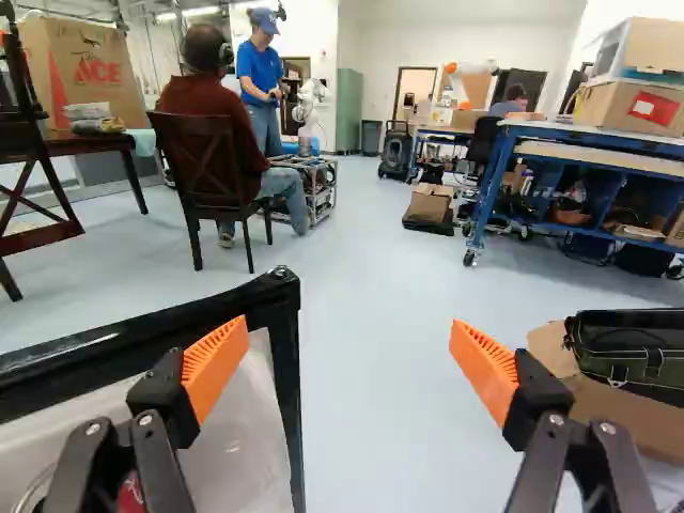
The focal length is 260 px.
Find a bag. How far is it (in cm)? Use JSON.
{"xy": [631, 348], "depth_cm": 79.0}
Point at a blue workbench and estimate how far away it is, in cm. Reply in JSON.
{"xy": [498, 176], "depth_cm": 176.8}
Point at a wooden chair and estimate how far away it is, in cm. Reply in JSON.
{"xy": [208, 176], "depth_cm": 136.2}
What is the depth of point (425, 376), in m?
1.086
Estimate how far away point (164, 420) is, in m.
0.102
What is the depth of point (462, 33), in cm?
507.7
